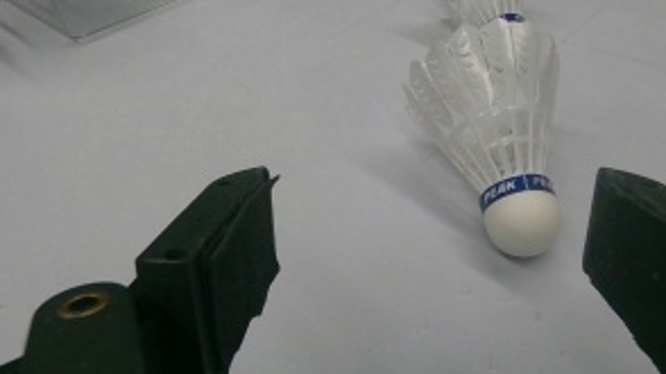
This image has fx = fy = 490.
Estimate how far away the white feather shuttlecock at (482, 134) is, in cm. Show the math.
Physical size ≈ 7.3 cm
Endpoints: (482, 26), (482, 221)
Size in the image = 221 − 26 = 195 px
Distance = focal length × physical size ÷ size in the image = 490 × 7.3 ÷ 195 = 18.3 cm
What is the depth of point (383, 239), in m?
0.181
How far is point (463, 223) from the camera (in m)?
0.184
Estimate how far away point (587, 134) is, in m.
0.217
